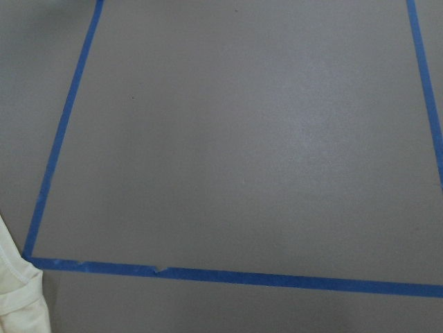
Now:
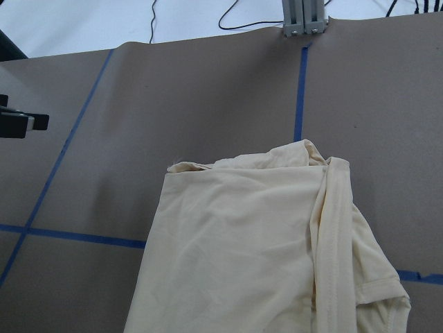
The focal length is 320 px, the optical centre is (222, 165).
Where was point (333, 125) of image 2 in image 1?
[111, 95]
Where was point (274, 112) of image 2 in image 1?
[49, 76]
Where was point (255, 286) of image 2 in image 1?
out of view
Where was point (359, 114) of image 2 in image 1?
[140, 83]
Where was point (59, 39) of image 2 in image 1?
out of view
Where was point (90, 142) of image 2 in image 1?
out of view
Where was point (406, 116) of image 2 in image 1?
[187, 87]
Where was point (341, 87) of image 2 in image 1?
[129, 49]
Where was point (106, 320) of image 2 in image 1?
out of view
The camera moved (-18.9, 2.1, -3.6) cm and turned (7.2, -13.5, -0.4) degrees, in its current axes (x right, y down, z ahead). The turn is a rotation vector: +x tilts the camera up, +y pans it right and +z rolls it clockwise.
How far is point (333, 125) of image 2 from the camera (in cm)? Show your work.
Match in image 1: (111, 95)
Lens distortion: small
With the camera's turn undone = (111, 95) rotated by (-7.2, 13.5, 0.4) degrees = (192, 138)
Parallax in x = 192 − 333 = -141 px
Pixels from centre = 192 − 222 = -30 px
Depth = (focal length × move right − pixels from centre × move ahead) ÷ parallax = (320 × (-18.9) − (-30) × (-3.6)) ÷ (-141) = (-6048 − 108) ÷ (-141) = -6156 ÷ (-141) = 43.7 cm
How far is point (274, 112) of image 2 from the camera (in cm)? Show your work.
Match in image 1: (49, 76)
Lens distortion: small
With the camera's turn undone = (49, 76) rotated by (-7.2, 13.5, 0.4) degrees = (140, 123)
Parallax in x = 140 − 274 = -134 px
Pixels from centre = 140 − 222 = -82 px
Depth = (focal length × move right − pixels from centre × move ahead) ÷ parallax = (320 × (-18.9) − (-82) × (-3.6)) ÷ (-134) = (-6048 − 295.2) ÷ (-134) = -6343.2 ÷ (-134) = 47.3 cm
